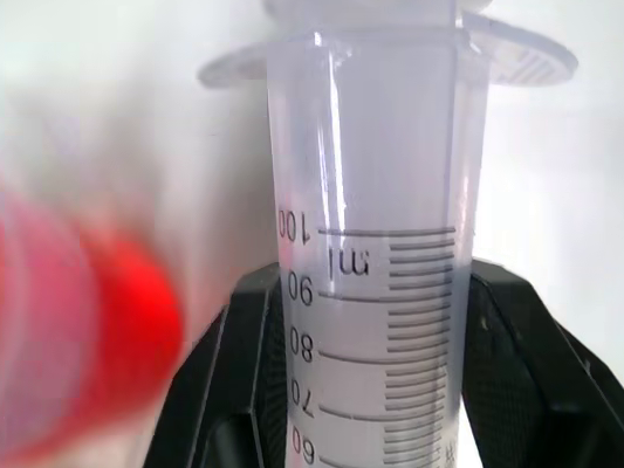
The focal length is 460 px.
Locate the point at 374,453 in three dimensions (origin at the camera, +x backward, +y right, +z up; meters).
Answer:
(-0.078, 0.011, -0.038)

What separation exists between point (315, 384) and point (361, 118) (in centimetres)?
4.3

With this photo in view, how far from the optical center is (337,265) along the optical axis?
0.072 metres

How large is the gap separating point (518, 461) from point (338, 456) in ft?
0.098

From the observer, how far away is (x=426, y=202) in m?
0.070

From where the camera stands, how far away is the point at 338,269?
7.2cm

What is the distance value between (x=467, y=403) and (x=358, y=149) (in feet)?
0.158

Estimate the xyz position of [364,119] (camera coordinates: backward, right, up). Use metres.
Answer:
(-0.069, 0.008, 0.017)

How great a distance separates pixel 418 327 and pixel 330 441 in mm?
26

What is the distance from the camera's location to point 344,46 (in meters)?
0.069

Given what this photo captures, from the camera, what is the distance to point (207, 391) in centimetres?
6.1

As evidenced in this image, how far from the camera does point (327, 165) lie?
7.1 cm

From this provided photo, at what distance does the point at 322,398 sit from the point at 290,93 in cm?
5.0

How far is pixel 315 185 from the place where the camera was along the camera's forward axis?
72 millimetres

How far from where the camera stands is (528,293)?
73 mm

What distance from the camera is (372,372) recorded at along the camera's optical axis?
74 millimetres

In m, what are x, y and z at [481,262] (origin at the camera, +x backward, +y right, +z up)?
(-0.083, 0.030, -0.005)
